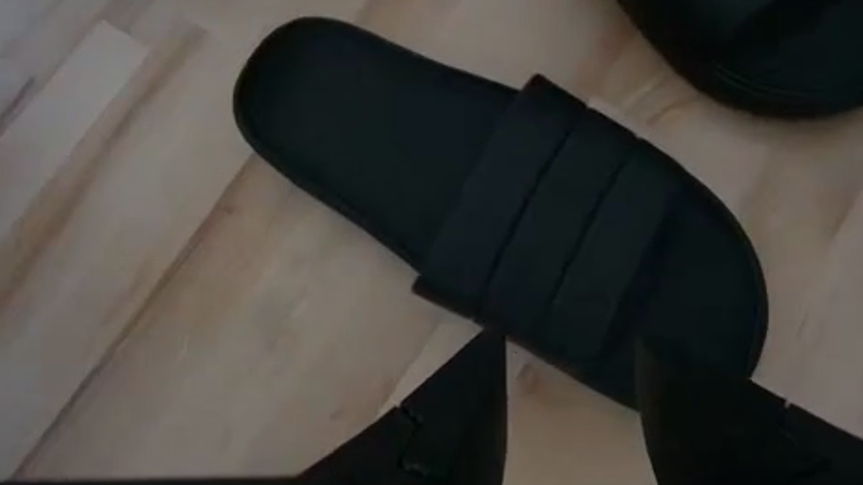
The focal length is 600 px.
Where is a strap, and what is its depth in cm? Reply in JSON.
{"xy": [541, 115], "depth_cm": 24.7}
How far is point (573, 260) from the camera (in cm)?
23.8
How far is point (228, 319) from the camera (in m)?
0.307
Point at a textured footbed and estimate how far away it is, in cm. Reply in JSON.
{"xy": [369, 121], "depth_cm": 28.8}
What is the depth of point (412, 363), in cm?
29.5
